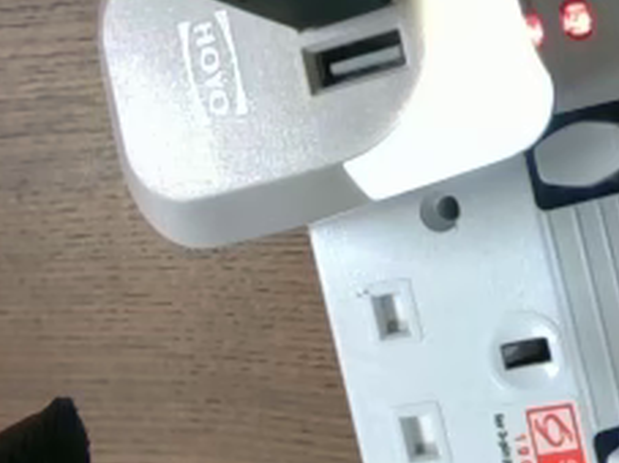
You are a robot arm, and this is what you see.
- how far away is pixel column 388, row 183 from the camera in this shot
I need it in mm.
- I'd estimate 126 millimeters.
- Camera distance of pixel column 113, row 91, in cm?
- Roughly 14.0 centimeters.
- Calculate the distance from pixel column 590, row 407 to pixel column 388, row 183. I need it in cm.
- That's roughly 5.7 centimeters.
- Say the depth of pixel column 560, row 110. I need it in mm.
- Roughly 146 millimeters from the viewpoint.
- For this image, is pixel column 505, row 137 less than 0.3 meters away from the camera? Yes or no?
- yes
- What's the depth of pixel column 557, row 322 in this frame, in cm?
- Depth: 14.8 centimeters.
